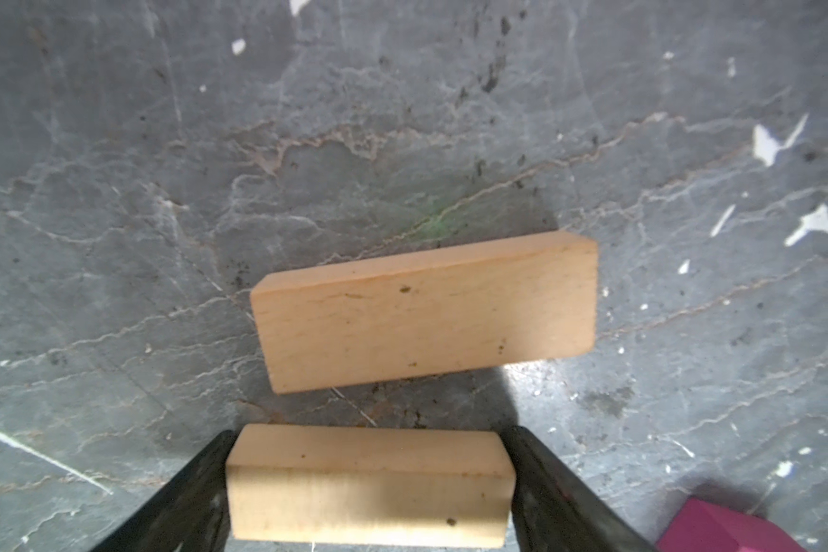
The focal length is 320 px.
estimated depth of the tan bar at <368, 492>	3.2 inches
